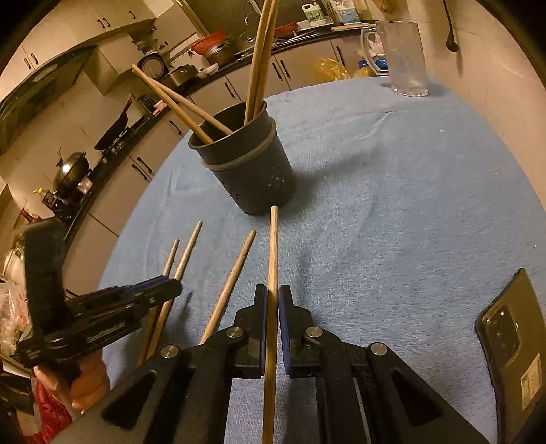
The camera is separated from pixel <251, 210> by 220 millimetres.
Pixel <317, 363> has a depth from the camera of 64 millimetres.
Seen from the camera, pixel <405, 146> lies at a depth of 193 millimetres.
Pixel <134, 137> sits 911 millimetres from the camera.
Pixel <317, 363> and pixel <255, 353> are 24 millimetres apart.
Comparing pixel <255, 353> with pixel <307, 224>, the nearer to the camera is pixel <255, 353>.
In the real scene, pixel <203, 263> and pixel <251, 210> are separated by 78 millimetres, point to point.
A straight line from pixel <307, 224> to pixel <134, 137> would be 1203 millimetres long.
